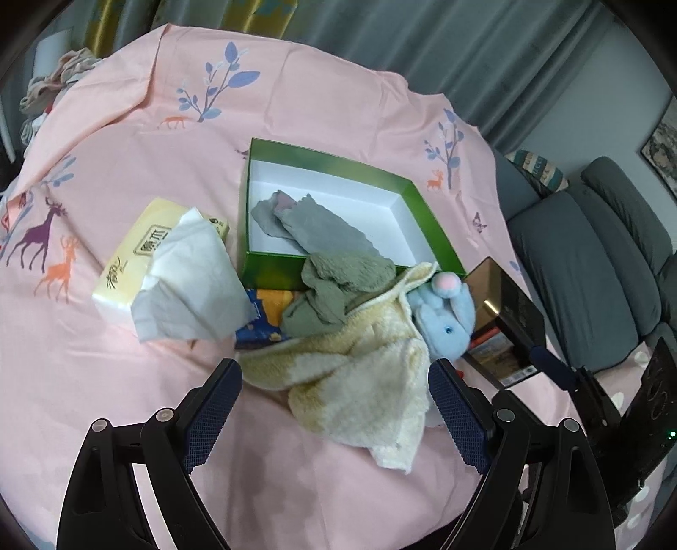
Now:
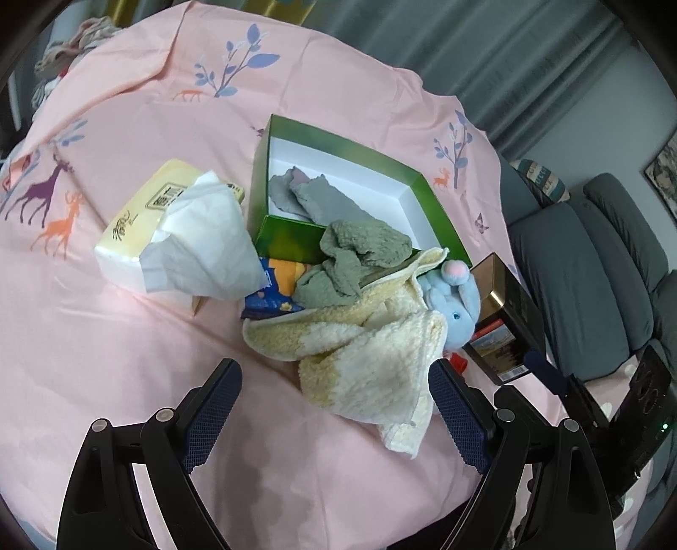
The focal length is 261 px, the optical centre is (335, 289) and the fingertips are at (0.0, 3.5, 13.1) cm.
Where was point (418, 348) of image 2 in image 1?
[398, 377]
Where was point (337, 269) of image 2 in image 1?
[318, 300]
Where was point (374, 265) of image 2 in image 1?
[358, 290]
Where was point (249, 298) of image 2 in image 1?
[240, 332]
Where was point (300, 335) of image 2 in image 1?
[287, 366]
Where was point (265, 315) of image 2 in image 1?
[257, 345]
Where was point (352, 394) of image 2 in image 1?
[338, 421]
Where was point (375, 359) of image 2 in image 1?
[357, 389]
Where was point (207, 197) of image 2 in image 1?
[191, 238]
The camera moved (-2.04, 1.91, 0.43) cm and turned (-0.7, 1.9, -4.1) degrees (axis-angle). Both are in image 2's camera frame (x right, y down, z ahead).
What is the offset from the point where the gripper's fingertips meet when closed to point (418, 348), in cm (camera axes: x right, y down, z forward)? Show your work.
Match in image 1: (398, 377)
Lens distortion: small
With the camera's turn undone = (398, 377) rotated by (0.7, -1.9, 4.1) degrees = (382, 377)
Disparity in x = 382 - 418 = -36 px
Pixels from centre = 382 - 335 = 47 px
Depth = (focal length × move right - pixels from centre × move ahead) / disparity = (261 × (-2.04) - 47 × 0.43) / (-36) = (-532.44 - 20.21) / (-36) = -552.65 / (-36) = 15.4 cm
Right of the camera ≈ 5.1 cm
Down from the camera ≈ 3.7 cm
From the fingertips = (right, down, depth) - fingertips = (5.1, 3.7, 15.4) - (0.0, 3.5, 13.1) = (5.1, 0.2, 2.3) cm
Would the fingertips close on that exact spot? no
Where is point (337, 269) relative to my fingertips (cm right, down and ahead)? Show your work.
Match in image 1: (318, 300)
Lens distortion: small
With the camera's turn undone = (318, 300) rotated by (0.7, -1.9, 4.1) degrees = (309, 295)
Disparity in x = 309 - 337 = -28 px
Pixels from centre = 309 - 335 = -26 px
Depth = (focal length × move right - pixels from centre × move ahead) / disparity = (261 × (-2.04) - (-26) × 0.43) / (-28) = (-532.44 - (-11.18)) / (-28) = -521.26 / (-28) = 18.6 cm
Right of the camera = (x - centre x) × depth / focal length = (337 - 335) × 18.6 / 261 = 0.1 cm
Down from the camera = (y - centre y) × depth / focal length = (269 - 289) × 18.6 / 261 = -1.4 cm
From the fingertips = (right, down, depth) - fingertips = (0.1, -1.4, 18.6) - (0.0, 3.5, 13.1) = (0.1, -4.9, 5.5) cm
Would the fingertips close on that exact spot? no
